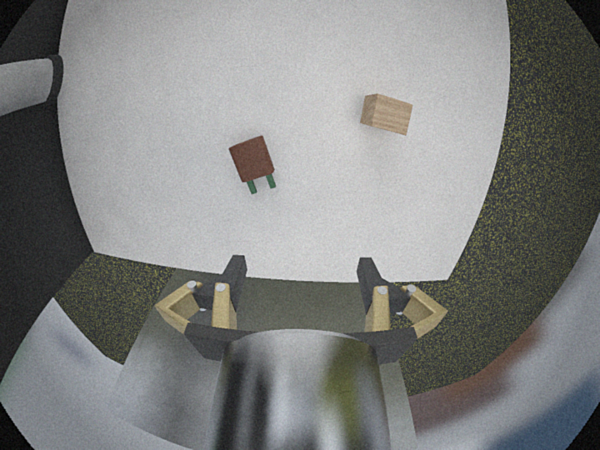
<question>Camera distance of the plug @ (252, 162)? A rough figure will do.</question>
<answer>203 mm</answer>
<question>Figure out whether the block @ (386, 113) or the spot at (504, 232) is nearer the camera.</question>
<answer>the block @ (386, 113)</answer>
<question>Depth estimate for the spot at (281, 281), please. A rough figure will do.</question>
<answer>680 mm</answer>
